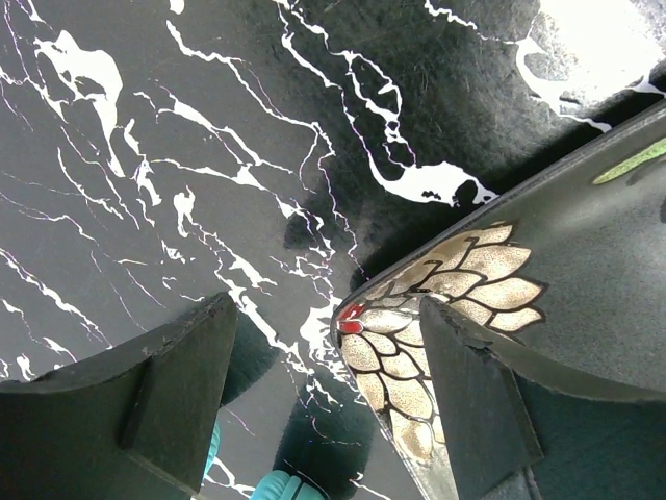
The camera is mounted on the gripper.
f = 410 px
<question>If I'm looking through this camera, how far away is the surface at (152,205)?</question>
<answer>17.9 cm.</answer>
<question>How far apart are the surface at (416,183) and the surface at (493,119) in real space, point to point?</question>
<answer>3.2 cm.</answer>
<question>is the surface at (416,183) nearer to camera compared to the surface at (619,385)
Return a boolean.</question>
<answer>False</answer>
<question>Which is nearer to the camera, would you say: the surface at (183,374) or the surface at (426,176)?</question>
<answer>The surface at (183,374).</answer>
